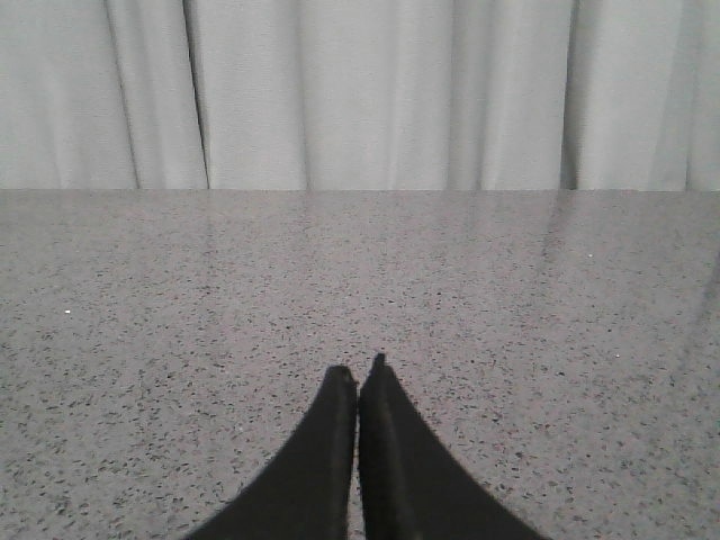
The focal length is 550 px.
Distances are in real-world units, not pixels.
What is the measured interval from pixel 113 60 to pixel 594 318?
18.82 inches

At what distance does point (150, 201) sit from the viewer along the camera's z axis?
1.781 feet

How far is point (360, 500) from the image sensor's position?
108mm

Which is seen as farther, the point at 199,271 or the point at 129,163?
the point at 129,163

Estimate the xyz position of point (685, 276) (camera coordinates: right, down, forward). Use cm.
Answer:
(24.2, 2.1, 41.7)

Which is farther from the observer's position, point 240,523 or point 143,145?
point 143,145

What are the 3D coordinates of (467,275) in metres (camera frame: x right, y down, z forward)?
(0.079, 0.020, 0.408)

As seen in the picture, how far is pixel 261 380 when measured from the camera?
0.279m

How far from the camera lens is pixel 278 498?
0.225 feet

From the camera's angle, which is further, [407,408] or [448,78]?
[448,78]

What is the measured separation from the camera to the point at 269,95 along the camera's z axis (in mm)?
552

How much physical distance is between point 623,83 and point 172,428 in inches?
22.28

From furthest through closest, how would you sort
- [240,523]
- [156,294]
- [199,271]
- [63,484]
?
[199,271], [156,294], [63,484], [240,523]

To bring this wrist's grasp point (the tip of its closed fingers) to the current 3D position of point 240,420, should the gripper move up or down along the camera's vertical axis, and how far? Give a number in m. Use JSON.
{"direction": "down", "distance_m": 0.045}

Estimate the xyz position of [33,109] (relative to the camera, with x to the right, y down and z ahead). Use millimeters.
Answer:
(-314, -132, 537)

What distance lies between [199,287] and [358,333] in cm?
12.1

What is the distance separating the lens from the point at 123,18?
516 millimetres

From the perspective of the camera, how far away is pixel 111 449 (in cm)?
23.3

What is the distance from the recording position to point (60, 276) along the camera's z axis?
0.387 m

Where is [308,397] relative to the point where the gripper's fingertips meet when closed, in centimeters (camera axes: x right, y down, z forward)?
(-2.5, 3.9, 15.1)

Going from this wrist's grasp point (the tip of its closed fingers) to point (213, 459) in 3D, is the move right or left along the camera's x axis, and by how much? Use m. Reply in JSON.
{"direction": "left", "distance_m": 0.060}

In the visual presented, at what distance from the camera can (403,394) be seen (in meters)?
0.099

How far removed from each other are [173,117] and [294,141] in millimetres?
120

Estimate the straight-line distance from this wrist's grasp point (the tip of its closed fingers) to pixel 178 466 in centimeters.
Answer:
14.1

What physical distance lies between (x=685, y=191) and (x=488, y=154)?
23.7 cm

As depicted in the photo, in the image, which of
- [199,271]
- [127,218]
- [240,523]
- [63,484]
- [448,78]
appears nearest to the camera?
[240,523]

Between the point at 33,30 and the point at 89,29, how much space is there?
50mm
